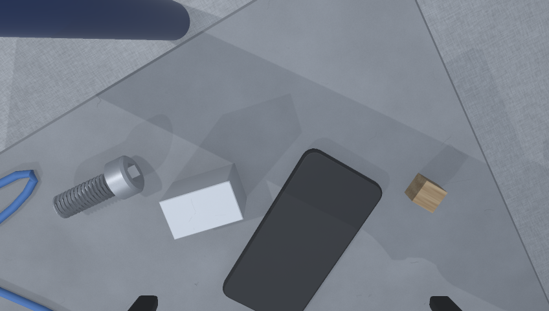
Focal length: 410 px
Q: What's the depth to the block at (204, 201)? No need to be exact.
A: 29 cm.
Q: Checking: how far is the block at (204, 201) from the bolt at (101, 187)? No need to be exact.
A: 8 cm.
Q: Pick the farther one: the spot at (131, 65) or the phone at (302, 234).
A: The spot at (131, 65).
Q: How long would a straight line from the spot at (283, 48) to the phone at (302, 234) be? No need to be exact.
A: 15 cm.
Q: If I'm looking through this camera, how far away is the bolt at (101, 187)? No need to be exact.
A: 31 cm.
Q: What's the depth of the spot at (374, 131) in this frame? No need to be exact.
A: 32 cm.
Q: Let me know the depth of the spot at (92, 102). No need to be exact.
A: 31 cm.
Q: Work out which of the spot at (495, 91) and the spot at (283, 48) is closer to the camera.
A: The spot at (283, 48).
